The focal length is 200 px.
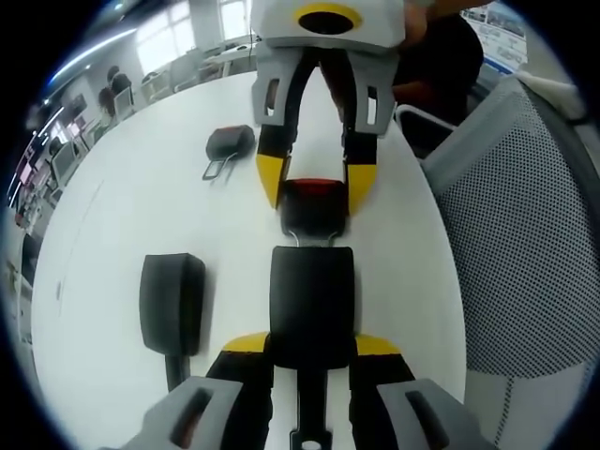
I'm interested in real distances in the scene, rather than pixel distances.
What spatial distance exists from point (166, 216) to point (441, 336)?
0.275m

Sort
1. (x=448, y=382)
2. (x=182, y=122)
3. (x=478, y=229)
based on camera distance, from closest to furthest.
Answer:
(x=448, y=382) < (x=478, y=229) < (x=182, y=122)

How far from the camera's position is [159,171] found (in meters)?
0.203

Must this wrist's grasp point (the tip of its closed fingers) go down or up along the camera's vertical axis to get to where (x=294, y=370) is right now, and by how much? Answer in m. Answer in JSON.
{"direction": "down", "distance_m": 0.029}

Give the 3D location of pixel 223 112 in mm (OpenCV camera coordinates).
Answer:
(-145, -216, 268)

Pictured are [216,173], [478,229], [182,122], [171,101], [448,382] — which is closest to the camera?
[448,382]

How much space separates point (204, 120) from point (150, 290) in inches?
11.48

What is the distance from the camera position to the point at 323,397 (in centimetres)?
9.8

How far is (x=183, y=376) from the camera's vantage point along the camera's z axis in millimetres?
99

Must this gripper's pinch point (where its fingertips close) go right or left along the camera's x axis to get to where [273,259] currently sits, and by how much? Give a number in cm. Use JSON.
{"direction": "left", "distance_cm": 2.4}

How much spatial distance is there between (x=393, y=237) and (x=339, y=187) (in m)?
0.062

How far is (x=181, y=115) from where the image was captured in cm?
28.6

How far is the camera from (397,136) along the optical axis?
0.234 meters

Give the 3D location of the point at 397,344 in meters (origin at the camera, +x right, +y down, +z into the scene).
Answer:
(0.064, 0.075, 0.118)

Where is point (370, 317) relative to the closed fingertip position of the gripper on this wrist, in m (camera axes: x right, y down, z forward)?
(0.040, -0.003, 0.013)

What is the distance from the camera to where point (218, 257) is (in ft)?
0.485

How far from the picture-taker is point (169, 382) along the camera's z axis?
0.301 ft

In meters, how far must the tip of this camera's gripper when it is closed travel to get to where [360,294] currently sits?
0.044

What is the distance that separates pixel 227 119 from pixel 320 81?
243mm

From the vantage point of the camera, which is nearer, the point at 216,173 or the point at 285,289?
the point at 285,289

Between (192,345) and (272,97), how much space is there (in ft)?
0.611

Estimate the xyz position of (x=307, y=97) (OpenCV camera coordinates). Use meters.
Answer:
(-0.003, -0.254, 0.289)

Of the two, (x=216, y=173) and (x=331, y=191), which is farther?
(x=216, y=173)

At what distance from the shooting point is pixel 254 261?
147mm

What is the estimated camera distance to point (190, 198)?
0.581 ft

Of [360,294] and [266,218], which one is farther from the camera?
[266,218]

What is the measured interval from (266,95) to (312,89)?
0.909ft
